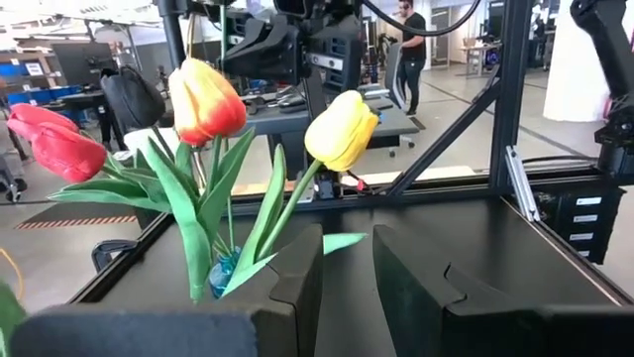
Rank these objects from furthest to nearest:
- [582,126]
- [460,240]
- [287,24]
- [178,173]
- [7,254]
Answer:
[582,126] → [7,254] → [460,240] → [287,24] → [178,173]

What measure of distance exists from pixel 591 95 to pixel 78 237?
4.987 metres

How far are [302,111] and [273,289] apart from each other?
0.986m

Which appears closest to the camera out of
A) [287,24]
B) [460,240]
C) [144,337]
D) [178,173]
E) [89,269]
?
[144,337]

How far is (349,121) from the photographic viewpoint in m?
0.184

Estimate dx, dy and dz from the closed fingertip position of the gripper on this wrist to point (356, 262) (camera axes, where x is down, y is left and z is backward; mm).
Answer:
(111, -48, -406)

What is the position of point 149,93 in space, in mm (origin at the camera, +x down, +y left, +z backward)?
(-64, 125, -233)

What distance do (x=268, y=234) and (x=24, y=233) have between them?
3.505 meters

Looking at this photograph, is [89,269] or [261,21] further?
[89,269]

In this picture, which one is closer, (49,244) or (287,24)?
(287,24)

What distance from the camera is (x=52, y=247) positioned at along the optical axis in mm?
2394

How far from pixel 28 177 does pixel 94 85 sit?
1.549 metres

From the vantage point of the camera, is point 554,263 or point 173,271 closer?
point 554,263

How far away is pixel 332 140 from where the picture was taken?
0.598 ft

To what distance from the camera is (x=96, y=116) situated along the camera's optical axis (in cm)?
389.3

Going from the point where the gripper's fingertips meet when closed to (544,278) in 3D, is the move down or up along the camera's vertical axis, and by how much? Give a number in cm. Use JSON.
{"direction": "down", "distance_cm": 11.4}

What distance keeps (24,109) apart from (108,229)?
282.7 centimetres

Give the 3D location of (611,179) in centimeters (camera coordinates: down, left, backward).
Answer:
(-0.3, -59.3, -64.6)

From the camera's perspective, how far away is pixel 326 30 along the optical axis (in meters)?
0.307

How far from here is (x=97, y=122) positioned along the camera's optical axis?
4043mm

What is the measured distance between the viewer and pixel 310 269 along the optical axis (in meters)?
0.072

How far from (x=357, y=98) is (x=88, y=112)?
15.778 ft

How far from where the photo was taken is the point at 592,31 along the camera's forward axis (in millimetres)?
623

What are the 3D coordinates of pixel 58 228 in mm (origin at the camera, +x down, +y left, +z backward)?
(400, 2208, -2685)

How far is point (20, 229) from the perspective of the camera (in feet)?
9.006

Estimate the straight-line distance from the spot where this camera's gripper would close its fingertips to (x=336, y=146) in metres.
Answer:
0.082

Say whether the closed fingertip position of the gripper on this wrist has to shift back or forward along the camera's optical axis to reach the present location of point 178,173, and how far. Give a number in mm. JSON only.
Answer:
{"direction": "forward", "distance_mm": 75}
